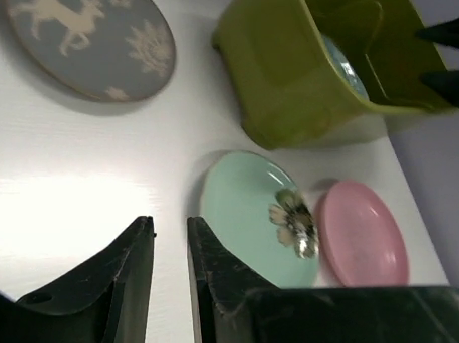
Operator: If the grey plate near (81, 18) were picked up and set down at the olive plastic bin near (284, 58), which way would it have moved across the image: left or right?
Robot: right
Operator: gripper goes 200 mm forward, fingertips past the olive plastic bin near (284, 58)?
Robot: nope
